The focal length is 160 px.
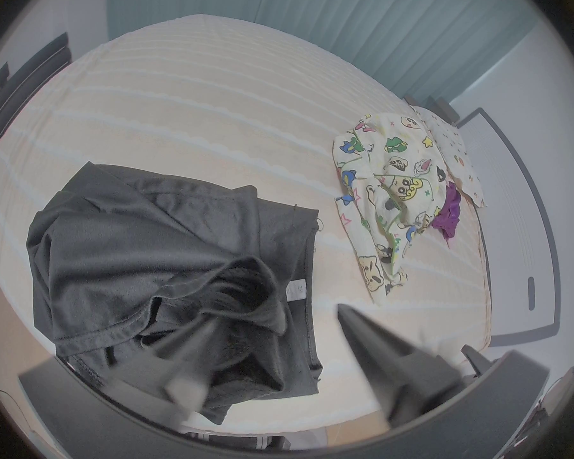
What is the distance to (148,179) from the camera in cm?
12.5

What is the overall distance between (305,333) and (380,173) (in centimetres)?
24.3

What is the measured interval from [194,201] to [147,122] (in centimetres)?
16.4

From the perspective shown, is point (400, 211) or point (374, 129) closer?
point (400, 211)

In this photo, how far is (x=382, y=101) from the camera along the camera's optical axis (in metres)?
0.54

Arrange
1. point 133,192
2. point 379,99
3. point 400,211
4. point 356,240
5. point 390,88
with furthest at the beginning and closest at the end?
point 390,88 → point 379,99 → point 356,240 → point 400,211 → point 133,192

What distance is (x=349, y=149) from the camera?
0.25m

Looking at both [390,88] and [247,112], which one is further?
[390,88]

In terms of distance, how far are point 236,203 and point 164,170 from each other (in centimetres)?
9.9

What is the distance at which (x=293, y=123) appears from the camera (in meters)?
0.26

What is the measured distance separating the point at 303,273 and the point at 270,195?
3.83 inches

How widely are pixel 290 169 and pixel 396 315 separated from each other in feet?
0.90

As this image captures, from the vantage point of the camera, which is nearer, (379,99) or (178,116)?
(178,116)

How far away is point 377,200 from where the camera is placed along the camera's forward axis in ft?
0.63

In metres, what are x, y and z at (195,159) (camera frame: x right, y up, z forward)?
(-0.109, 0.084, 0.173)

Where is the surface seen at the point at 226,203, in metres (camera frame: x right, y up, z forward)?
(-0.060, 0.025, 0.156)

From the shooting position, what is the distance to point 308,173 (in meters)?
0.23

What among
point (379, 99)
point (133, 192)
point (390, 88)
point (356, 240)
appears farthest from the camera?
point (390, 88)

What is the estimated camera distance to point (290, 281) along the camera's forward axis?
17.2 centimetres

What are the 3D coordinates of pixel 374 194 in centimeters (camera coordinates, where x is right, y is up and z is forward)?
(11.3, 4.5, 19.8)

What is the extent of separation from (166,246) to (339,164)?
0.25m

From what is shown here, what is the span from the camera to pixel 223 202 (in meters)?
0.16

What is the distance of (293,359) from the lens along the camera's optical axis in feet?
0.43
